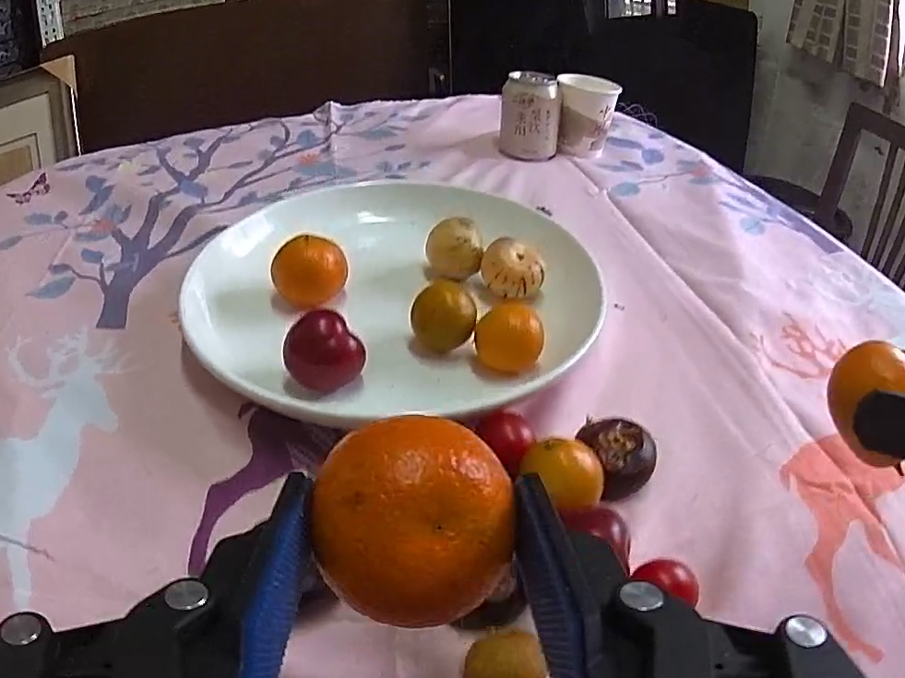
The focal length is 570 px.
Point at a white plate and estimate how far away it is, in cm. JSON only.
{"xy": [211, 330], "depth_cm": 30.6}
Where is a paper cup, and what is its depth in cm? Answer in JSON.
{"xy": [587, 113], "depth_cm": 55.7}
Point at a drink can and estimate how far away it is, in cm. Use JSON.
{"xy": [527, 113], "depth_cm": 55.3}
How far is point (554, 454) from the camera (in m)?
0.227
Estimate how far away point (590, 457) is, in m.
0.228
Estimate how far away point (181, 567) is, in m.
0.217
